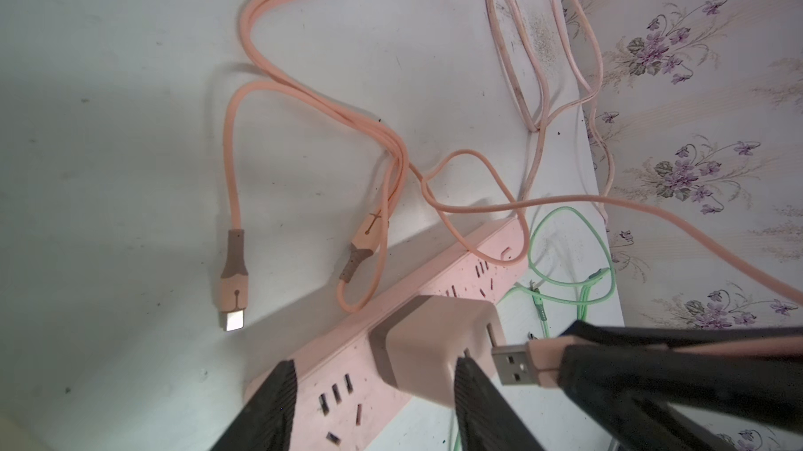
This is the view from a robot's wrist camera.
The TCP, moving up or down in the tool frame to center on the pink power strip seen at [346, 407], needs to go 4.1 centimetres down.
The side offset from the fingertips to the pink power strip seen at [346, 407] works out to 1.4 centimetres to the left.
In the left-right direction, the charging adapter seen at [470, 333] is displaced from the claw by 3.5 centimetres to the right.
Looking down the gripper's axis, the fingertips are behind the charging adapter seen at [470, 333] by 1.9 centimetres.
